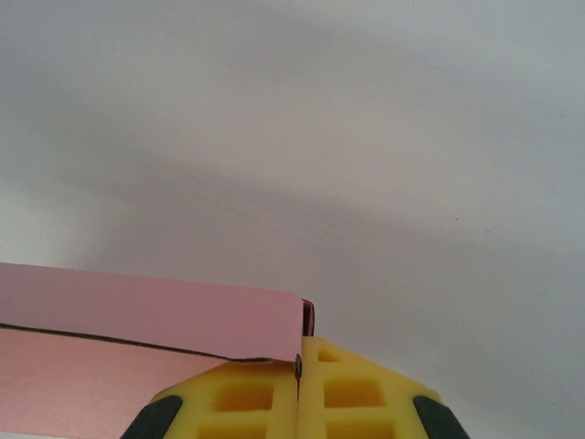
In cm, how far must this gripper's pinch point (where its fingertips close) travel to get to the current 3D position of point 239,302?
2.1

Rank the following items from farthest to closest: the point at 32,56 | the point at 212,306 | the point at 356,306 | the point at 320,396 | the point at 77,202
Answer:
the point at 32,56 > the point at 77,202 > the point at 356,306 > the point at 212,306 > the point at 320,396

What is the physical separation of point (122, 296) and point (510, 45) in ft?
0.98

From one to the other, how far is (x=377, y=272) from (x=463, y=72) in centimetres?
15.9

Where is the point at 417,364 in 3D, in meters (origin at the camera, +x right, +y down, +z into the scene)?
(0.066, 0.078, 0.191)

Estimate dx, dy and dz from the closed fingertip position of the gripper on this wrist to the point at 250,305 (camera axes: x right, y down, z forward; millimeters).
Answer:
(-12, -13, 1)

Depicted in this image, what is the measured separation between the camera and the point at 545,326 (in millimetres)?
195

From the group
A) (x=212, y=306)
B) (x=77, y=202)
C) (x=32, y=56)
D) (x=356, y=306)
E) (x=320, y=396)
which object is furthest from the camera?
(x=32, y=56)

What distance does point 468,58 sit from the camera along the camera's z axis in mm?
256

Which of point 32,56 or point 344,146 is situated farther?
point 32,56

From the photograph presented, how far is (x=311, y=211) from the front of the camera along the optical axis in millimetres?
223

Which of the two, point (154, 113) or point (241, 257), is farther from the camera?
point (154, 113)

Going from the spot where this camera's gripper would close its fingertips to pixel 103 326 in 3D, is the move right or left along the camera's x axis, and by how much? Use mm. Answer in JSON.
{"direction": "left", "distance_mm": 46}

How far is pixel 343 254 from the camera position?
0.698 ft

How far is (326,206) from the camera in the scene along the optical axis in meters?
0.22

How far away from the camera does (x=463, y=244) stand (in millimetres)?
212

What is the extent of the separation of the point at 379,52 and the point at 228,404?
258mm

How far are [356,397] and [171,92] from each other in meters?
0.24

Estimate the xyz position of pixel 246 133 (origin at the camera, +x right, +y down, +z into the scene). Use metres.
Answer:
(-0.032, -0.058, 0.243)

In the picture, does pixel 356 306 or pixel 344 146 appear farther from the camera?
pixel 344 146

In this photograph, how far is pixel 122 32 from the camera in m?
0.28

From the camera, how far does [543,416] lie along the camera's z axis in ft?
0.59

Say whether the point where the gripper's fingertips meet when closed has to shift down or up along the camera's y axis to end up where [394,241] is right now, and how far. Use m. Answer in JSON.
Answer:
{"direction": "up", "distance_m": 0.022}

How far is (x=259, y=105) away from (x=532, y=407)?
239 mm

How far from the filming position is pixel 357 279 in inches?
8.18

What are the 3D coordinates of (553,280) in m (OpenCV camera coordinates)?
(0.149, 0.035, 0.203)

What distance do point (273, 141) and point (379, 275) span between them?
0.364ft
